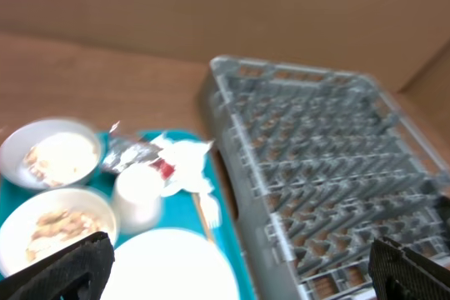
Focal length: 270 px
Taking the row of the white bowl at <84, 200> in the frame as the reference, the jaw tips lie below it.
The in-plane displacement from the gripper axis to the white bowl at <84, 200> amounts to 21.0 cm left and 14.6 cm down.
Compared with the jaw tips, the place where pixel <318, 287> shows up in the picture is lower.
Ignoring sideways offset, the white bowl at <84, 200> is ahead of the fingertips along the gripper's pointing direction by 22.3 cm.
